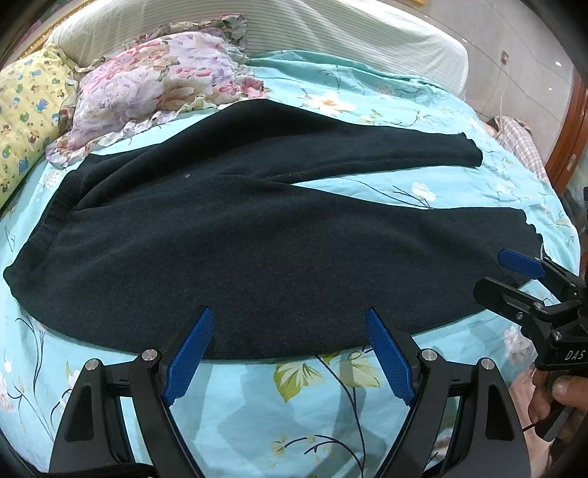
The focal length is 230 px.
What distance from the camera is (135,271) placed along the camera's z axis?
0.138 m

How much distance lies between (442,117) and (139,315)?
636 millimetres

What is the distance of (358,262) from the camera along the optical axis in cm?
14.9

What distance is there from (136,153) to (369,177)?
281 mm

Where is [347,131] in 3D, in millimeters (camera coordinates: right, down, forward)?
(78, -152, 273)

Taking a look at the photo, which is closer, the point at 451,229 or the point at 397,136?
the point at 451,229

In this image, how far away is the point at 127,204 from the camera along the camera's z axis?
0.589 feet

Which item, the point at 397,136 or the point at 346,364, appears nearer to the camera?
the point at 346,364

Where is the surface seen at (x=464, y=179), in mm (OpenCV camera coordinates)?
(231, -85, 226)

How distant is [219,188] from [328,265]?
112 millimetres

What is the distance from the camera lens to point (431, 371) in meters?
0.057

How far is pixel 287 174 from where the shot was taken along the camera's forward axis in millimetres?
205

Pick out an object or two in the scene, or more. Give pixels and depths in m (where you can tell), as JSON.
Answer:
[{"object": "checked cloth", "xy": [521, 143]}, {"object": "flowered pillow", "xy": [161, 85], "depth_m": 0.291}]

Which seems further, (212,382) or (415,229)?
(415,229)

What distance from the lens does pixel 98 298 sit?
0.123 meters

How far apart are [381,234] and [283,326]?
9.9 cm

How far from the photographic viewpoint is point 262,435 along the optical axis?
0.085 m

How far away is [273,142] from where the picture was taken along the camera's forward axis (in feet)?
0.809
